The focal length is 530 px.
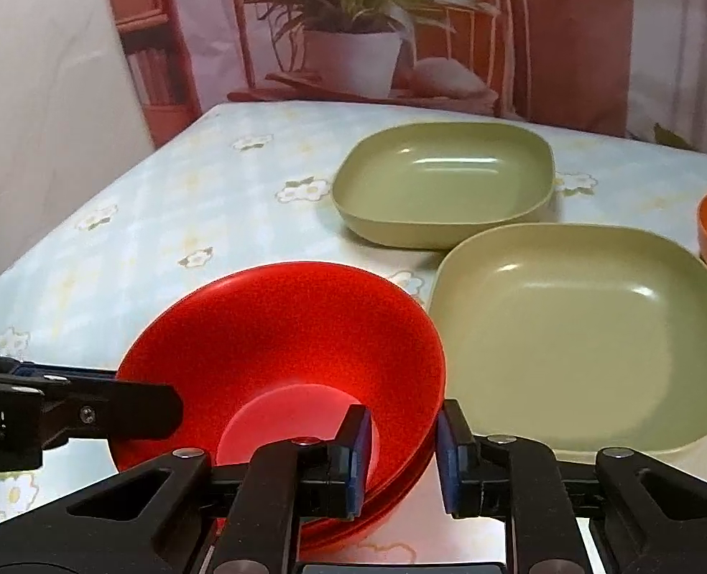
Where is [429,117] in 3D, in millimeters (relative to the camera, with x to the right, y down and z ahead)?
(70, -162, 493)

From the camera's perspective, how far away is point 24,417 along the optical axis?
166mm

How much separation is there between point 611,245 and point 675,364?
0.076m

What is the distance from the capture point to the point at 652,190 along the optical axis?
13.45 inches

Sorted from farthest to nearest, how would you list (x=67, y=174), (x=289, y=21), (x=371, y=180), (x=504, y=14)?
(x=67, y=174) → (x=289, y=21) → (x=504, y=14) → (x=371, y=180)

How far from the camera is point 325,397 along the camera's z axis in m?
0.199

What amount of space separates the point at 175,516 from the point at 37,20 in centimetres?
109.0

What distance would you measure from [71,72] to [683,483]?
1.134 m

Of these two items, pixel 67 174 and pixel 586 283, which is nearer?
pixel 586 283

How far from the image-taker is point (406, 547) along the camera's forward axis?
188 millimetres

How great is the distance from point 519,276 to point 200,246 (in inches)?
8.81

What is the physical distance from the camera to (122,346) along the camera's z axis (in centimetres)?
30.9

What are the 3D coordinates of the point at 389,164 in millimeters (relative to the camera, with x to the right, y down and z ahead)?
(26, -93, 402)

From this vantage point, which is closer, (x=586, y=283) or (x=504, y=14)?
(x=586, y=283)

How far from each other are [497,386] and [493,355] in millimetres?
18

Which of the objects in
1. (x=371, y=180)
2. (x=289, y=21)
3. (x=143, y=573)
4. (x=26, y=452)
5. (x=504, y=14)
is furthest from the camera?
(x=289, y=21)

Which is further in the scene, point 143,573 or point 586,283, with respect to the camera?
point 586,283

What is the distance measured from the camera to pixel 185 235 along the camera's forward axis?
0.393m

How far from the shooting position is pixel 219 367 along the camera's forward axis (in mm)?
203

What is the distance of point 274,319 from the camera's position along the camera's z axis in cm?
20.6

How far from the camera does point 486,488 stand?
89 millimetres

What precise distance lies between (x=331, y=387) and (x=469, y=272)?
11.0 centimetres

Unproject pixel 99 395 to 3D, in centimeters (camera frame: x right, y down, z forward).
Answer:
(-9.4, 3.9, 18.0)
